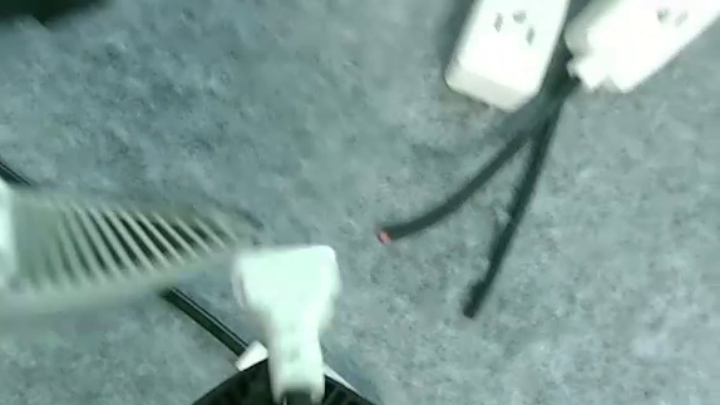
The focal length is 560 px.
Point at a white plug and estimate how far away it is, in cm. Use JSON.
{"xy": [498, 67], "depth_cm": 19.1}
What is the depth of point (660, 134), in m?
0.213
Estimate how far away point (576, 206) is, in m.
0.211
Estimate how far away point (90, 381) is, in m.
0.201
